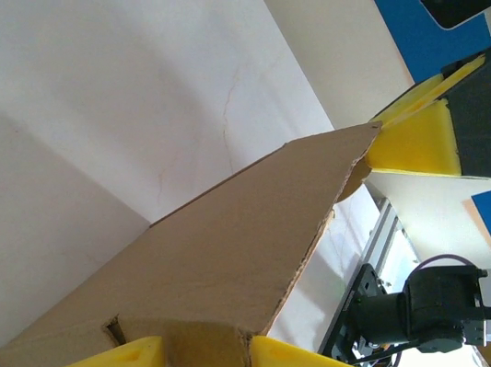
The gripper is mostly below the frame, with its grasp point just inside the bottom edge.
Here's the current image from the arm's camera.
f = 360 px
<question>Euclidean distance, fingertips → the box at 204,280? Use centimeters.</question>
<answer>2.1 cm</answer>
